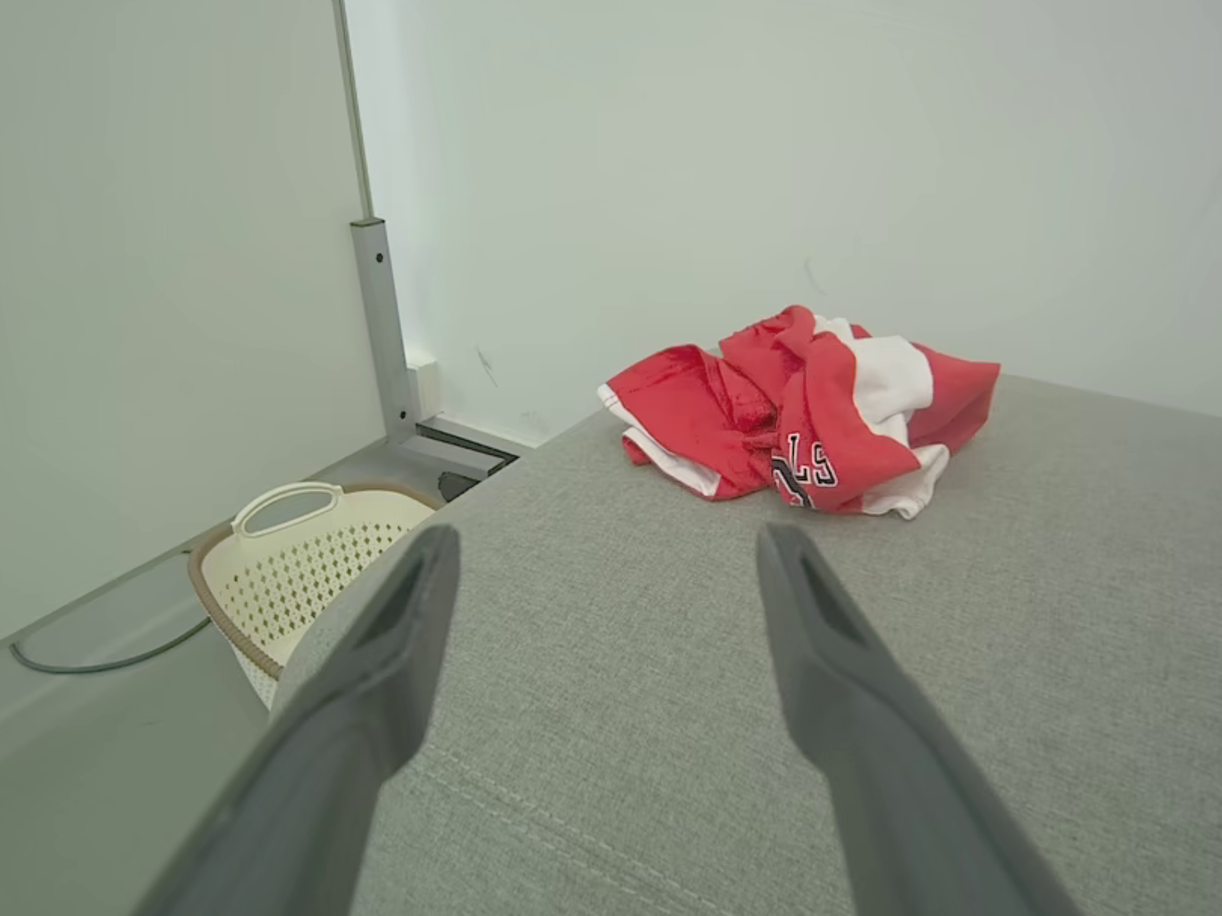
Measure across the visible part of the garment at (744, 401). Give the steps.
Actual span ≈ 21.2 cm
Opposite edges: (602, 386), (980, 426)
Span in the image = √((980 - 602)² + (426 - 386)²) = 380 px
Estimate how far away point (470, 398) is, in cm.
109.8
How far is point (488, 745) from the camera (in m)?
0.273
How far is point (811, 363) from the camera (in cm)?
35.9
